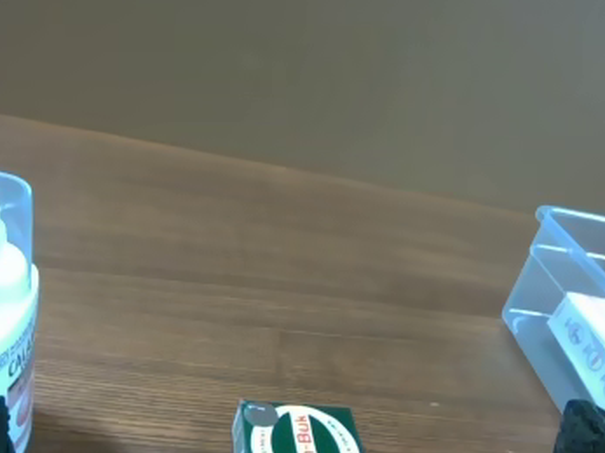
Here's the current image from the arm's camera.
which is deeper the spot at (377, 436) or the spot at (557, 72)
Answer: The spot at (557, 72).
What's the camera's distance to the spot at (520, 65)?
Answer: 59.7 cm.
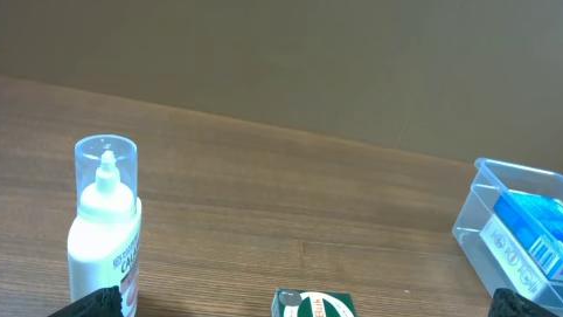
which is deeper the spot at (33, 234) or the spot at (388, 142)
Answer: The spot at (388, 142).
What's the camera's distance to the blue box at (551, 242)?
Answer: 32.7 cm.
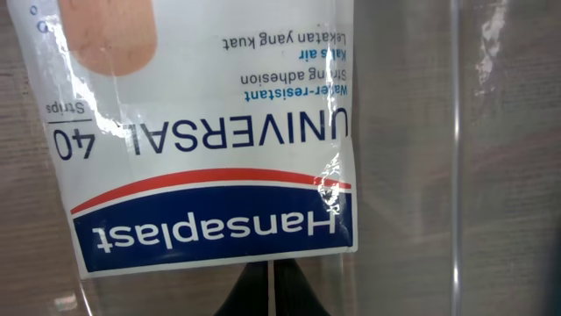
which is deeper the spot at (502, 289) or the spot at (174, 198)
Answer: The spot at (502, 289).
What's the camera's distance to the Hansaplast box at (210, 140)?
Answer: 7.2 cm.
